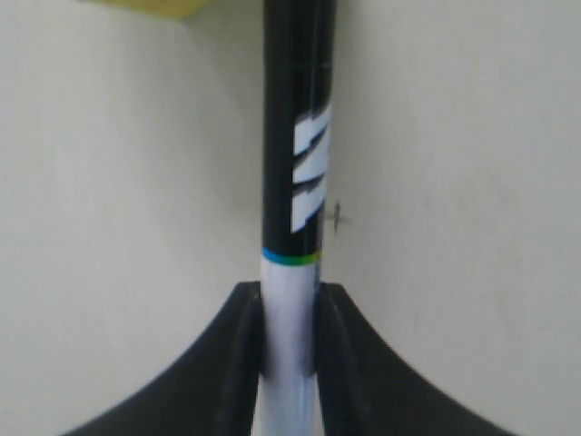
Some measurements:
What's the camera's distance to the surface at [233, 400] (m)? Looking through the camera, the surface at [233, 400] is about 0.067 m away.
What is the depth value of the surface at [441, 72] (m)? Measured from the camera, the surface at [441, 72] is 0.133 m away.
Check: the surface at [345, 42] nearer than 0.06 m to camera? no
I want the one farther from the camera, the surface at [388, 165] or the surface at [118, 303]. Seen from the camera, of the surface at [388, 165] and the surface at [118, 303] the further one is the surface at [118, 303].
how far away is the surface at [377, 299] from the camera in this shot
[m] The range from the camera to the surface at [377, 299] is 0.159 m.
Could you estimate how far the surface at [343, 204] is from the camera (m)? The distance from the camera to the surface at [343, 204] comes out to 0.150 m.
